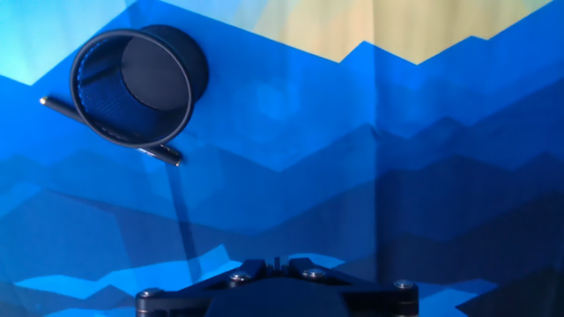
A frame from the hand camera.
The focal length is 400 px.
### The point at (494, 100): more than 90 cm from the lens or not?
No

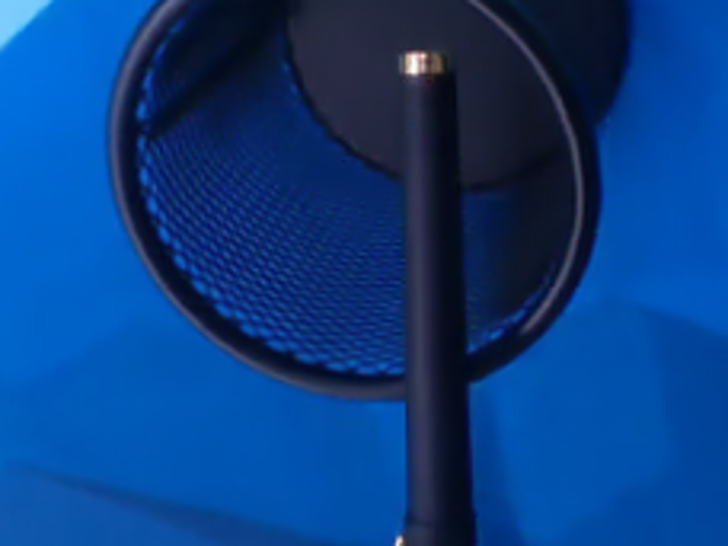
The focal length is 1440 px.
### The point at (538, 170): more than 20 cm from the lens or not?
Yes

